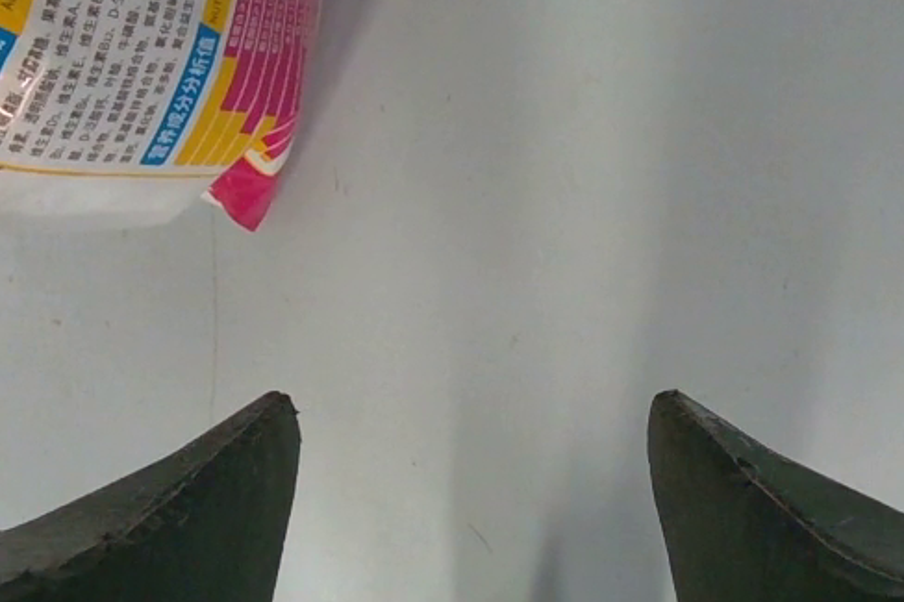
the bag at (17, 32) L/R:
left
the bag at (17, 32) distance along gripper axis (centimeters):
9.1
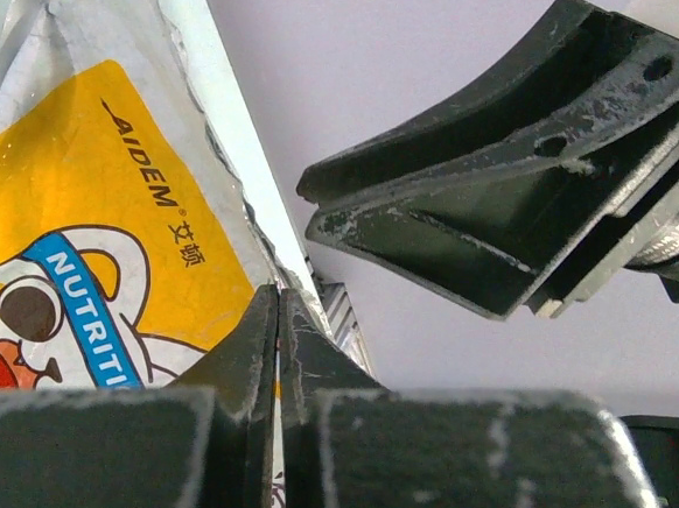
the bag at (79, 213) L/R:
left
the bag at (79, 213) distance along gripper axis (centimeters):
3.1
